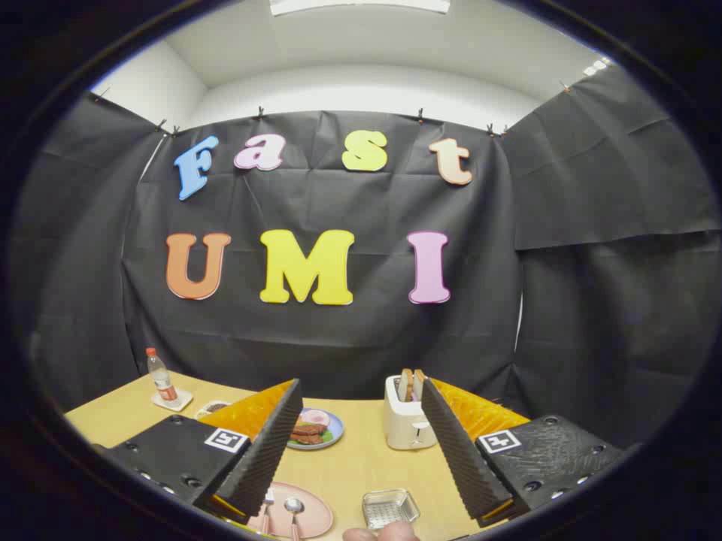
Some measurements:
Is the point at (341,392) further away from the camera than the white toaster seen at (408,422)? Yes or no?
yes
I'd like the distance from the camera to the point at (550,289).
~65.4 cm
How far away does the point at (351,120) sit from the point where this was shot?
~92.1 cm
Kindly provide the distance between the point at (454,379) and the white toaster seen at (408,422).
~52.0 cm
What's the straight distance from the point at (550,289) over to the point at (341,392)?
~87.9 cm
